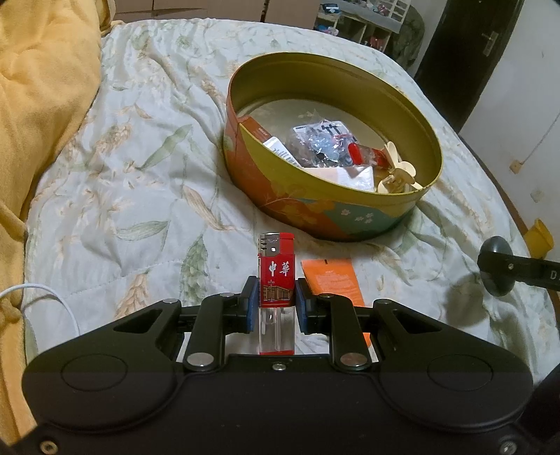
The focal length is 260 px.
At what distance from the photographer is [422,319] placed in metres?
0.076

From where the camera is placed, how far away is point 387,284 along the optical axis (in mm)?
242

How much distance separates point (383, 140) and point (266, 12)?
1762mm

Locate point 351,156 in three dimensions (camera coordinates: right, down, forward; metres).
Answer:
(0.074, -0.064, 0.249)

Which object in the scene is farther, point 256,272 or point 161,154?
point 161,154

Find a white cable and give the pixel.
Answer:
(62, 301)

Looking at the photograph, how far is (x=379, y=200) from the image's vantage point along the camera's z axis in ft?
0.685

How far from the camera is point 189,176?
266 millimetres

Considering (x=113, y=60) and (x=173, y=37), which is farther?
(x=173, y=37)

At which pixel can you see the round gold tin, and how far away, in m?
[315, 207], 0.227 m

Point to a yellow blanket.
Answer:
(39, 105)

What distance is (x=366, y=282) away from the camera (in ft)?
0.787

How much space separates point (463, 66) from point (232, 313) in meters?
2.719

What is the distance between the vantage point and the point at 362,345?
0.066m

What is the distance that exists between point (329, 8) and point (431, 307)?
215.1cm

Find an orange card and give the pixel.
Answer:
[331, 280]

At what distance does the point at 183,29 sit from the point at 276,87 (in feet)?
1.287

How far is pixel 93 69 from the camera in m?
0.290

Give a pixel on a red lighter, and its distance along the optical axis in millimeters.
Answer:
[275, 277], 151 millimeters

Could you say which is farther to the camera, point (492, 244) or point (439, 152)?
point (439, 152)

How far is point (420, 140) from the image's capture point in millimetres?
322

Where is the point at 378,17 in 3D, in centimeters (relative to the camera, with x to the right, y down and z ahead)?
(90.1, -183.5, 168.9)
